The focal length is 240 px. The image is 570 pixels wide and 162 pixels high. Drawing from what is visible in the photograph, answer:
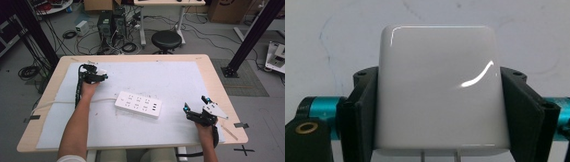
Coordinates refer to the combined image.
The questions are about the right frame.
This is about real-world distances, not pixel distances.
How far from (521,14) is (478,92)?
0.137 metres

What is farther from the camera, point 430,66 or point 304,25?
point 304,25

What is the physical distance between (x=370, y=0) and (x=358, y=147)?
154 mm

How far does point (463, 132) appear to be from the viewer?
8.7 centimetres

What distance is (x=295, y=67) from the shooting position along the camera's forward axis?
162mm

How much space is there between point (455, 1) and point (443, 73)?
128 millimetres

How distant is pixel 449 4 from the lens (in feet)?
0.661

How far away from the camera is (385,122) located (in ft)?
0.287

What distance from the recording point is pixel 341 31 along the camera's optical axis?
0.591ft

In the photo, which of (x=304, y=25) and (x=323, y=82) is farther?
(x=304, y=25)

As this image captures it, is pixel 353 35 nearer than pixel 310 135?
No

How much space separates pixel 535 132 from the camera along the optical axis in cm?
7.4

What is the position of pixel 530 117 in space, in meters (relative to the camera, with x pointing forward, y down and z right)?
(0.077, 0.012, 0.033)

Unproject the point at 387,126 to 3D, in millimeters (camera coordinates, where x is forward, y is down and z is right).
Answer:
(87, 17, -15)

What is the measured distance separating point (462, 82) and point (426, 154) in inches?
1.22

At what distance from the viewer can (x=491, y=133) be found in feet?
0.284

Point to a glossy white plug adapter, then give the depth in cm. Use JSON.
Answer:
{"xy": [438, 88], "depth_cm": 9.2}

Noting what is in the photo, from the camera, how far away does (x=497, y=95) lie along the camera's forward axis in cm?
9.2
